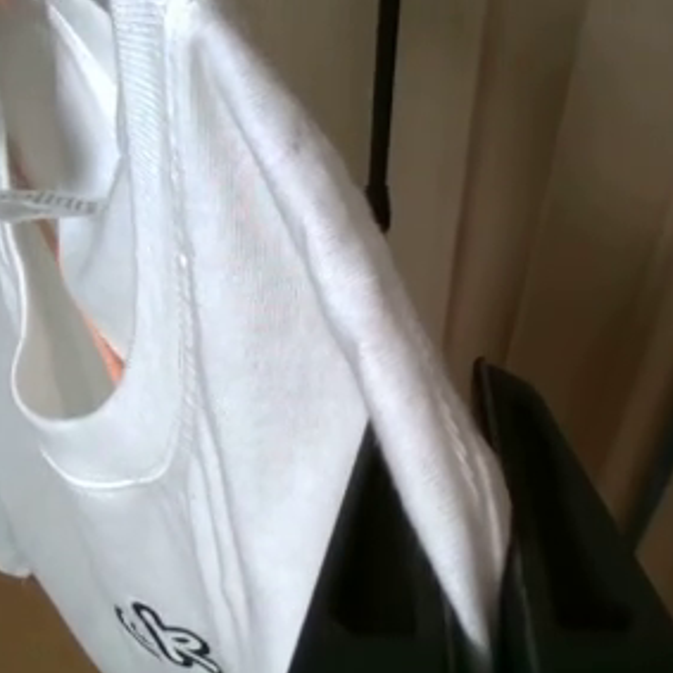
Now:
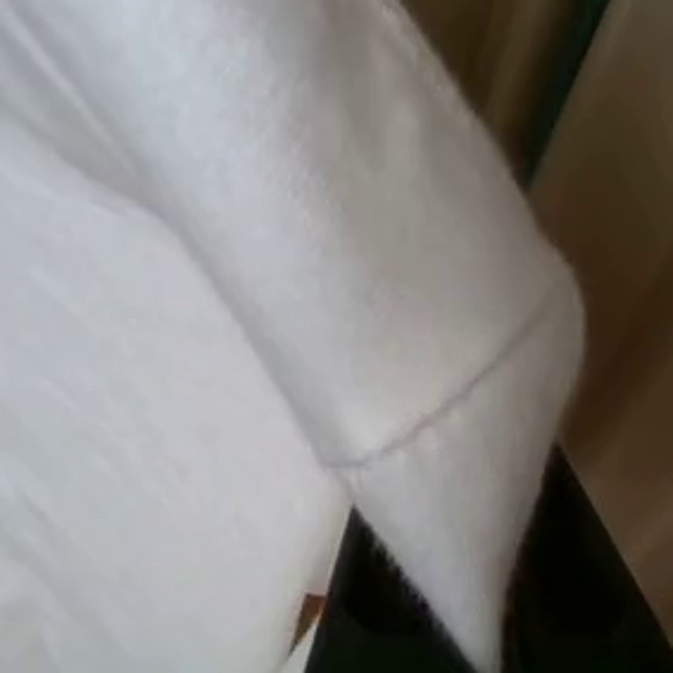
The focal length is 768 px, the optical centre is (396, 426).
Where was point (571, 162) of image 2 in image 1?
out of view
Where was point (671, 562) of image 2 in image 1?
out of view
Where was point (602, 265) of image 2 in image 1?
out of view
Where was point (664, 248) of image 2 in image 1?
out of view
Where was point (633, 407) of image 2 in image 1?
out of view
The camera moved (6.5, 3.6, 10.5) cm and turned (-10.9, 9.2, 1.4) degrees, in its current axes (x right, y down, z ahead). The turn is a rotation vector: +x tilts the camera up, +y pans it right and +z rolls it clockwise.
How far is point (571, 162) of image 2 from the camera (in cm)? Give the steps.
Match in image 1: out of view, so can't triangulate
Depth ≈ 65.5 cm
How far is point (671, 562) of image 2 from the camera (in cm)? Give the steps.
Match in image 1: out of view, so can't triangulate
Depth ≈ 86.7 cm
